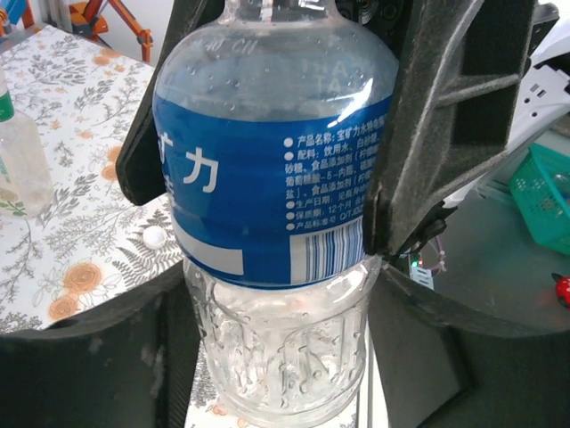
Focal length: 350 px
If the bottle at (272, 98) and the white cap at (155, 235) swapped places, would the bottle at (272, 98) end up farther right in the picture?

no

If this image had been mistakenly mirrored left-to-right, on which side of the bottle at (272, 98) would the white cap at (155, 235) appear, left or right?

right

If the two objects were actually the same size, which would look bigger in the image, the white cap at (155, 235) or the bottle at (272, 98)?

the bottle

Is it correct to say that the bottle at (272, 98) sits farther from the camera than the white cap at (155, 235)?

no

